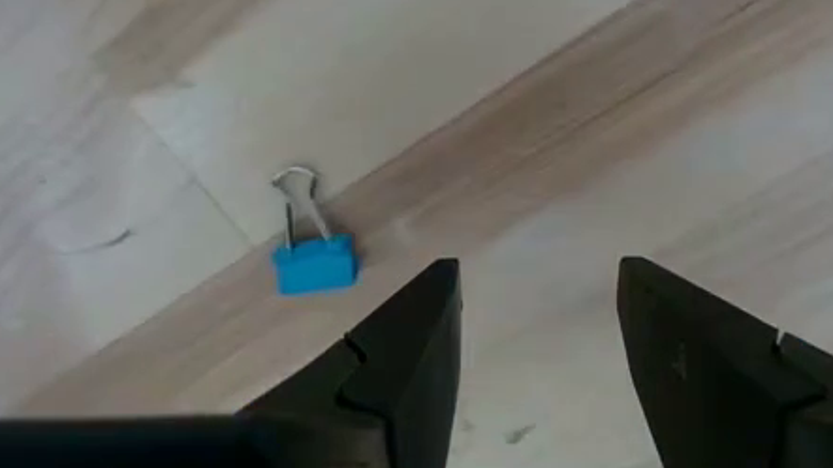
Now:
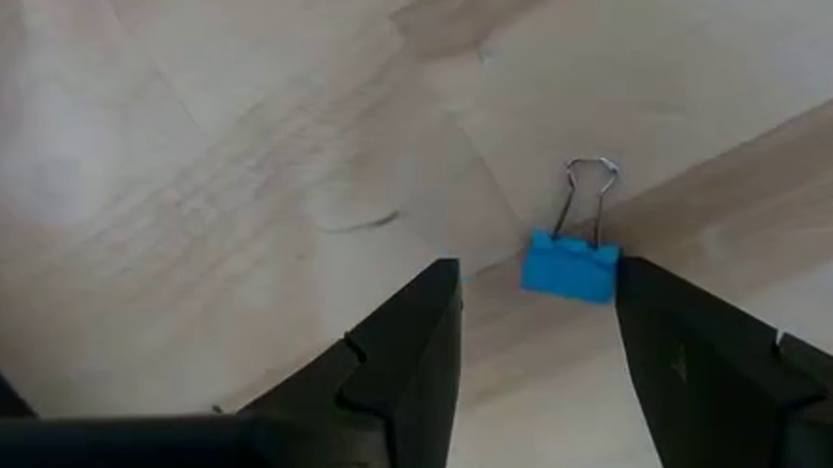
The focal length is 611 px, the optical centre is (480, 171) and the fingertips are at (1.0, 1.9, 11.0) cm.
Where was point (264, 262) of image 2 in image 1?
[11, 289]
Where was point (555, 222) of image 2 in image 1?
[287, 230]
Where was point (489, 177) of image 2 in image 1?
[206, 193]
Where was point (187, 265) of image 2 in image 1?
out of view
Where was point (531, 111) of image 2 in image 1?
[232, 133]
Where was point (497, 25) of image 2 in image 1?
[186, 62]
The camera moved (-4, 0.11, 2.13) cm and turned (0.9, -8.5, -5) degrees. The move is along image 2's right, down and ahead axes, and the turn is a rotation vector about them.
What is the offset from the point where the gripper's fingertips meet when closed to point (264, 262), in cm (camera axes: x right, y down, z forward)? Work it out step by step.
Match in image 1: (11, 289)
Lens distortion: small
Without the rotation = (11, 289) rotated by (-0.9, 8.5, 5) degrees = (132, 254)
Disparity in x = 132 - 264 = -132 px
Pixels from centre = 132 - 480 = -348 px
Depth = (focal length * move right - pixels from centre * move ahead) / disparity = (611 * (-4) - (-348) * 2.13) / (-132) = (-2444 - (-741.24)) / (-132) = -1702.76 / (-132) = 12.9 cm
Right of the camera = (x - centre x) * depth / focal length = (264 - 480) * 12.9 / 611 = -4.6 cm
Down from the camera = (y - centre y) * depth / focal length = (262 - 171) * 12.9 / 611 = 1.9 cm
Offset = (right, down, depth) - fingertips = (-4.6, 1.9, 12.9) - (1.0, 1.9, 11.0) = (-5.6, 0.0, 1.9) cm
If I closed now, would that point be between the fingertips? no
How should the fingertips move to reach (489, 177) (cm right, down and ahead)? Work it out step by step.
Match in image 1: (206, 193)
Lens distortion: small
Without the rotation = (206, 193) rotated by (-0.9, 8.5, 5) degrees = (307, 182)
Disparity in x = 307 - 489 = -182 px
Pixels from centre = 307 - 480 = -173 px
Depth = (focal length * move right - pixels from centre * move ahead) / disparity = (611 * (-4) - (-173) * 2.13) / (-182) = (-2444 - (-368.49)) / (-182) = -2075.51 / (-182) = 11.4 cm
Right of the camera = (x - centre x) * depth / focal length = (489 - 480) * 11.4 / 611 = 0.2 cm
Down from the camera = (y - centre y) * depth / focal length = (177 - 171) * 11.4 / 611 = 0.1 cm
Offset = (right, down, depth) - fingertips = (0.2, 0.1, 11.4) - (1.0, 1.9, 11.0) = (-0.8, -1.8, 0.4) cm
If I closed now, would that point be between the fingertips? maybe
